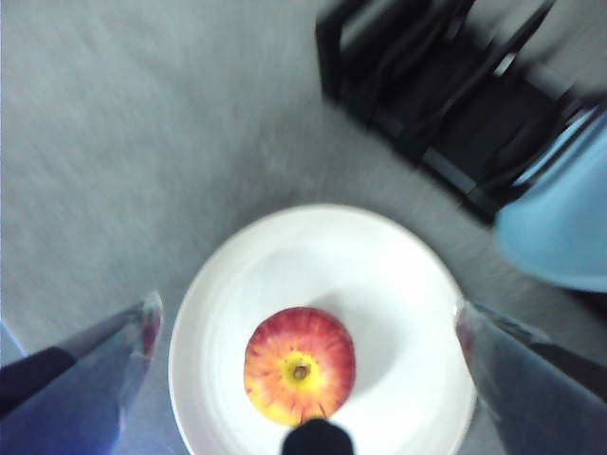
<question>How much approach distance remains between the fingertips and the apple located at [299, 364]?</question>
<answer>About 8cm.</answer>
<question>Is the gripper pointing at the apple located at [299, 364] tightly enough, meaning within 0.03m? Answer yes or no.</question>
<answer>No.</answer>
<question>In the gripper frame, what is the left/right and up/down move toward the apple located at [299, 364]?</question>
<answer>Left: 1cm; down: 8cm.</answer>
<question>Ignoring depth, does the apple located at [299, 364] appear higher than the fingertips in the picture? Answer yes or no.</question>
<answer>No.</answer>
